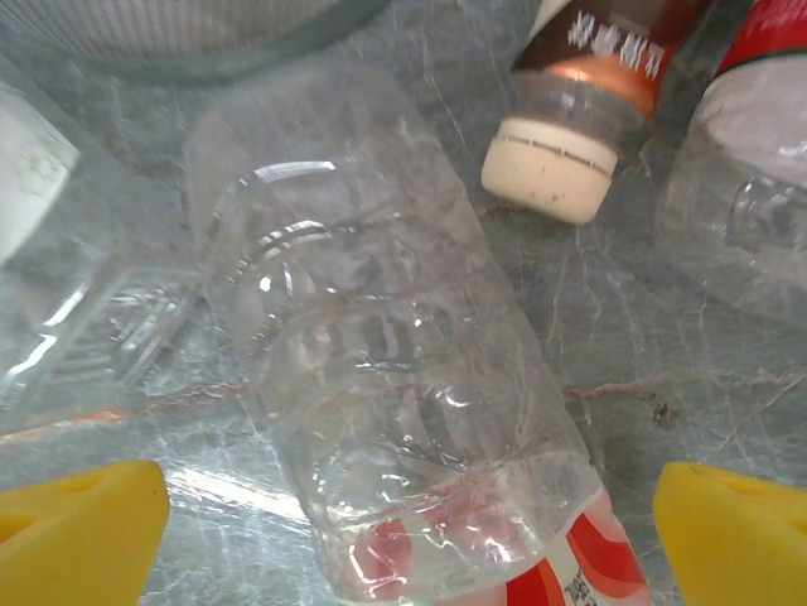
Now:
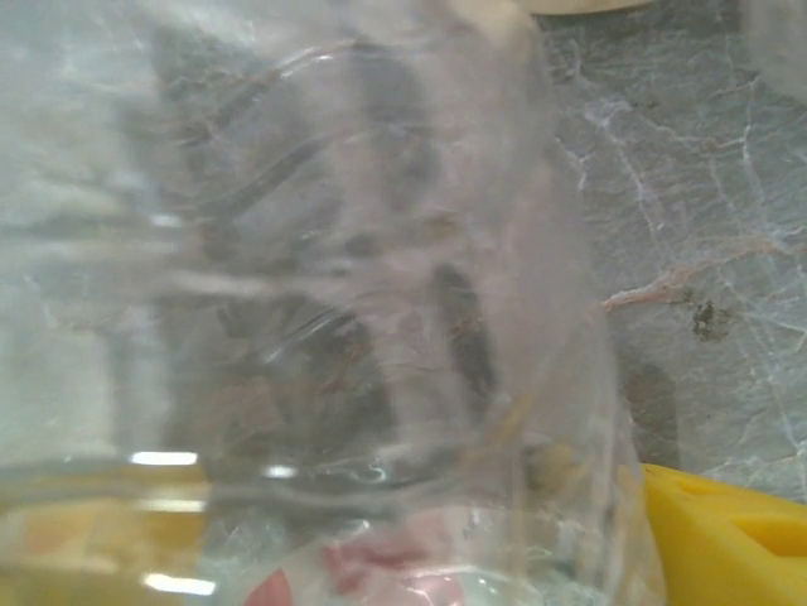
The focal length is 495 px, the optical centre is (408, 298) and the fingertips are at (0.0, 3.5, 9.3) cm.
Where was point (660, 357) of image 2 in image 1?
[628, 430]
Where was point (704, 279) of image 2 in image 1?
[664, 388]
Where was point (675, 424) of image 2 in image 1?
[632, 477]
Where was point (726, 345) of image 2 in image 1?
[672, 434]
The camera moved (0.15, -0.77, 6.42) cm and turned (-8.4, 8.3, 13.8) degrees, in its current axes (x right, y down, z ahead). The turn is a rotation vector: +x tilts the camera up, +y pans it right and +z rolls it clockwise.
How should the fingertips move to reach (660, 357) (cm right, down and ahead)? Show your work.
Same point in image 1: (628, 430)
Lens distortion: small
Corrected for the turn = (628, 430) rotated by (8.4, -8.3, -13.8) degrees = (558, 307)
Disparity in x = 558 - 660 = -102 px
Pixels from centre = 558 - 408 = 150 px
Depth = (focal length * move right - pixels from centre * move ahead) / disparity = (495 * 0.15 - 150 * 6.42) / (-102) = (74.25 - 963) / (-102) = -888.75 / (-102) = 8.7 cm
Right of the camera = (x - centre x) * depth / focal length = (660 - 408) * 8.7 / 495 = 4.4 cm
Down from the camera = (y - centre y) * depth / focal length = (357 - 298) * 8.7 / 495 = 1.0 cm
From the fingertips = (right, down, depth) - fingertips = (4.4, 1.0, 8.7) - (0.0, 3.5, 9.3) = (4.4, -2.5, -0.6) cm
Is that point where the fingertips would close? no
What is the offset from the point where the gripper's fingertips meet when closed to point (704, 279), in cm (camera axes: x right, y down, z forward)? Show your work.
Same point in image 1: (664, 388)
Lens distortion: small
Corrected for the turn = (664, 388) rotated by (8.4, -8.3, -13.8) degrees = (582, 261)
Disparity in x = 582 - 704 = -122 px
Pixels from centre = 582 - 408 = 174 px
Depth = (focal length * move right - pixels from centre * move ahead) / disparity = (495 * 0.15 - 174 * 6.42) / (-122) = (74.25 - 1117.08) / (-122) = -1042.83 / (-122) = 8.5 cm
Right of the camera = (x - centre x) * depth / focal length = (704 - 408) * 8.5 / 495 = 5.1 cm
Down from the camera = (y - centre y) * depth / focal length = (279 - 298) * 8.5 / 495 = -0.3 cm
From the fingertips = (right, down, depth) - fingertips = (5.1, -0.3, 8.5) - (0.0, 3.5, 9.3) = (5.1, -3.8, -0.8) cm
Is that point where the fingertips would close? no
